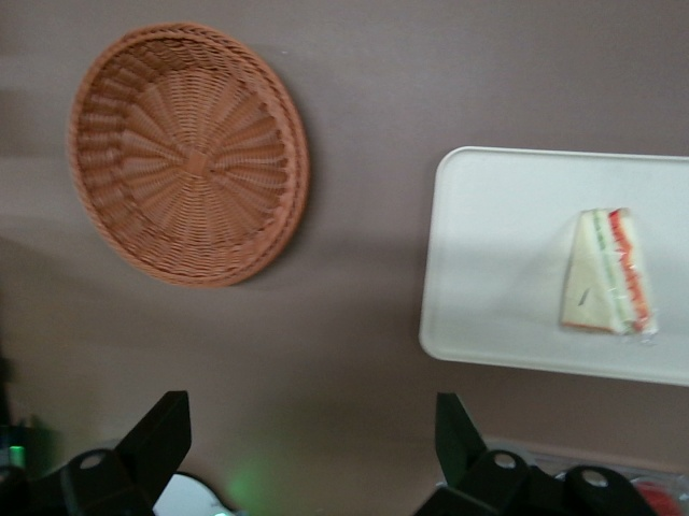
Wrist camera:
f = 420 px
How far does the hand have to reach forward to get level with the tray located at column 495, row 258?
342 millimeters.
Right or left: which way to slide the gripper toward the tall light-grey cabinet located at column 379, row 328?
Not visible.
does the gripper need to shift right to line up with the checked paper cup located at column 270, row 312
Not in view.
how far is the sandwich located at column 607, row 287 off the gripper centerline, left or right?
277 millimeters to the right.
